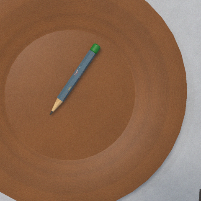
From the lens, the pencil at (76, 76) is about 30.2 centimeters away.
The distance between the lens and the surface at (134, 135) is 33.0 centimeters.
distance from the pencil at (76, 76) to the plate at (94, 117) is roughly 5.3 centimeters
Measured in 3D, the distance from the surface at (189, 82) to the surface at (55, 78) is 15.8 centimeters.
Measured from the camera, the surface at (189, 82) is 34.3 centimeters away.
